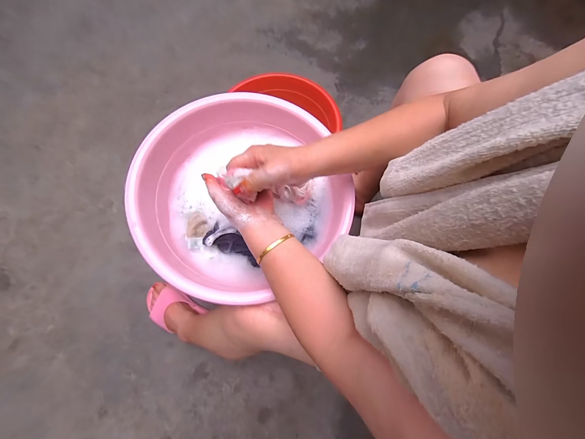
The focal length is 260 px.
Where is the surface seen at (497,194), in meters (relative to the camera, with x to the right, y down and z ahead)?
(0.146, -0.018, 0.186)

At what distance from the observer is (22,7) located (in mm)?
1165

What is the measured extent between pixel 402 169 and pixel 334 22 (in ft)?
3.875

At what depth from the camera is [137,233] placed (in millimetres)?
395

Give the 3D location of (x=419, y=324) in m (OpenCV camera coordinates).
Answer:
(0.092, 0.076, 0.190)

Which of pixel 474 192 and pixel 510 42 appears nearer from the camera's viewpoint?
pixel 474 192

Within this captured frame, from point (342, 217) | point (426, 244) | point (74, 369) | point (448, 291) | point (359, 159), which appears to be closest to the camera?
point (448, 291)

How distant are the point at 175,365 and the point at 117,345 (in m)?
0.184

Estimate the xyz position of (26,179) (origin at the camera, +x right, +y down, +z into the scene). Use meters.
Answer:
(-0.915, -0.138, 0.924)

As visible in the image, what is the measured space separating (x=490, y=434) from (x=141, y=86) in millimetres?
1287

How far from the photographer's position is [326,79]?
1.034m

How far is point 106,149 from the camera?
945mm

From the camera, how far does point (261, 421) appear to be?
0.680 meters

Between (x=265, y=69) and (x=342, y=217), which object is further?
(x=265, y=69)

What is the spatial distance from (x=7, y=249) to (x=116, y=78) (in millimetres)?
743

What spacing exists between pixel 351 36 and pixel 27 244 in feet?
4.725

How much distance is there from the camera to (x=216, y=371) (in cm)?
72.5

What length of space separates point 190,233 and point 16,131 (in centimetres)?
98.8

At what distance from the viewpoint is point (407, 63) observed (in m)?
1.068

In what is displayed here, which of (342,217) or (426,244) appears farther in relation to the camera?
(342,217)

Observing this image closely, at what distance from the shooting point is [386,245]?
25.6 centimetres

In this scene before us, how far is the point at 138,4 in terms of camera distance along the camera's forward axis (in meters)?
1.124

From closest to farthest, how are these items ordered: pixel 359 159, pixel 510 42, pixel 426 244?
pixel 426 244, pixel 359 159, pixel 510 42
